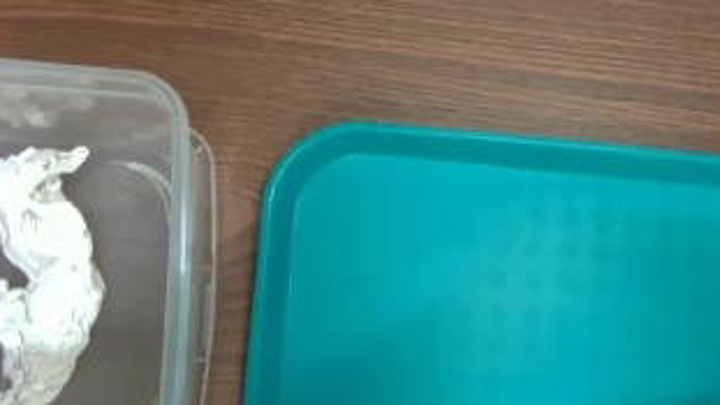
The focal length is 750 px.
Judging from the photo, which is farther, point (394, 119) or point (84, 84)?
point (394, 119)

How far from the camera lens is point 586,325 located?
39.0cm

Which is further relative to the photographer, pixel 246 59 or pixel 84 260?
pixel 246 59

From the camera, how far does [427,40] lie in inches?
16.26

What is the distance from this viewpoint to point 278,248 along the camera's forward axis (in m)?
0.390

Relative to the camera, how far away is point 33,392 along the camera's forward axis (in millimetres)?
362

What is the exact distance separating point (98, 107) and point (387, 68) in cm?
15.3

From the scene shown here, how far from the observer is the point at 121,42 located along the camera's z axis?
1.349ft

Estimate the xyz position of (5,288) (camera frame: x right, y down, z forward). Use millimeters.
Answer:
(-168, 42, 369)

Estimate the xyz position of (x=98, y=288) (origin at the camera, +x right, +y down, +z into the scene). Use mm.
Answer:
(-126, 42, 372)

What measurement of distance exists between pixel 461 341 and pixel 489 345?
0.015 meters

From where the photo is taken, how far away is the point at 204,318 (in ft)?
1.273

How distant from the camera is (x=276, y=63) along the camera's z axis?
41.0cm

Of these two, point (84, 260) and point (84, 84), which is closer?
point (84, 84)

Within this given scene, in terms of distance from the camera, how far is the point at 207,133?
1.328 feet

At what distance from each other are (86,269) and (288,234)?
98mm

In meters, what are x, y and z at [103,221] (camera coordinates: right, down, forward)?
(-0.130, 0.010, 0.393)

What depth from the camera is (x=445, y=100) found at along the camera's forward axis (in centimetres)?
40.8

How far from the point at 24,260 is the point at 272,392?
133 millimetres

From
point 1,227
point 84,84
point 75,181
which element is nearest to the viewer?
point 84,84

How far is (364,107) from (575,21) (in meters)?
0.125

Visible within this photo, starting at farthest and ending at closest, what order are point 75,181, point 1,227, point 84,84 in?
point 75,181 → point 1,227 → point 84,84

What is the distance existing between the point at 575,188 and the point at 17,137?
0.282m
